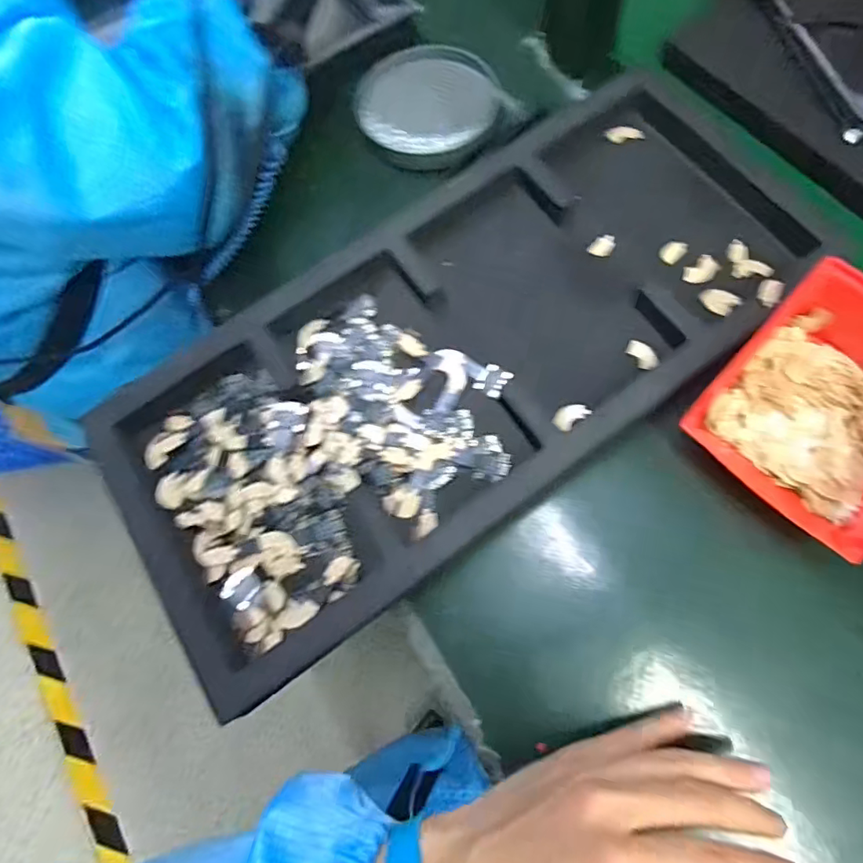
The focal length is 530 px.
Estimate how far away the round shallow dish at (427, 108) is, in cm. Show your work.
Edge pixels: (353, 107), (500, 107)
Physical size ≈ 12.2 cm
Apparent size = 500 - 353 = 147 px
Depth = focal length · physical size / apparent size = 530 · 12.2 / 147 = 44.0 cm
